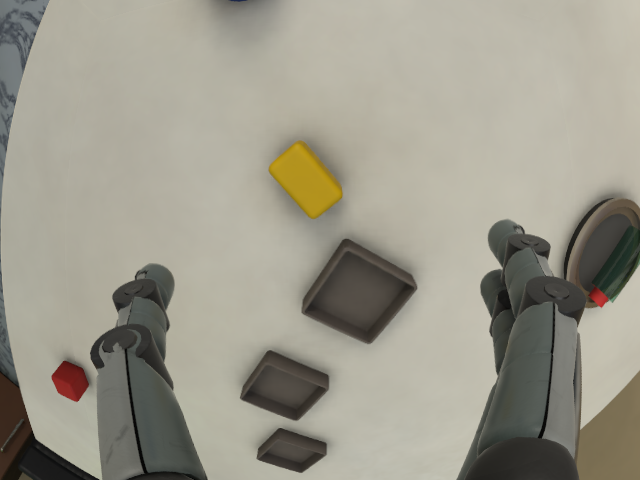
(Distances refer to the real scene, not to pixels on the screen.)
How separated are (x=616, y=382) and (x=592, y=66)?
0.509 metres

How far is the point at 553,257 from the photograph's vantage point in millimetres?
265

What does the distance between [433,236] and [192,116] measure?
0.216 meters

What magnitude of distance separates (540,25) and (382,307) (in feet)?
0.944

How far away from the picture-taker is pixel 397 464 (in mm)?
403

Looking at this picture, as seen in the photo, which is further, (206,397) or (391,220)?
(206,397)

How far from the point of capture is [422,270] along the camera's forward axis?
0.271 m

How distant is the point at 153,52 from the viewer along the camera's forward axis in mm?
203

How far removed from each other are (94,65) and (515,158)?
36.6 cm

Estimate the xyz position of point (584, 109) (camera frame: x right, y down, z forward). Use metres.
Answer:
(0.239, -0.118, 0.208)

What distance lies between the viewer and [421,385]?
0.328 meters

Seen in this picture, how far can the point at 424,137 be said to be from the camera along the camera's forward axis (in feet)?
0.748

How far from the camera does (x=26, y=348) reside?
1.128 ft

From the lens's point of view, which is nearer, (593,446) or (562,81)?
(562,81)

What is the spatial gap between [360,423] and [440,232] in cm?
25.8

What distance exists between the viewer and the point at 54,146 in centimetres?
23.0

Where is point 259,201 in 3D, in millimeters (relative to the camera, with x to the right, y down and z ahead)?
(-47, -30, 251)

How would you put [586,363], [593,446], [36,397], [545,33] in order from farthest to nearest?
[593,446] > [36,397] > [586,363] > [545,33]

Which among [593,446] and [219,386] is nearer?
[219,386]

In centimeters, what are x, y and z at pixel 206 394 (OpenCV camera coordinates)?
(-13.6, 18.5, 34.3)

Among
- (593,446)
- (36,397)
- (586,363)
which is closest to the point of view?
(586,363)

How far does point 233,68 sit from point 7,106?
5.005 feet

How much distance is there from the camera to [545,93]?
0.207m
